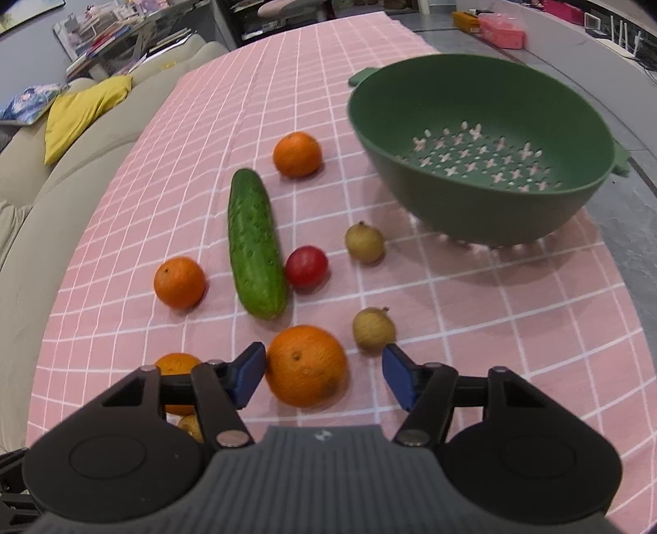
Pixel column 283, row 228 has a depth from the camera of 0.259 metres.
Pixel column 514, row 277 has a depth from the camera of 0.182 metres.
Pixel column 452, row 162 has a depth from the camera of 0.250 metres.
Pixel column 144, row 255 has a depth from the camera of 0.298 metres.
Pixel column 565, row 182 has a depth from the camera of 0.191 metres.
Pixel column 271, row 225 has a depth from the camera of 0.232 metres.
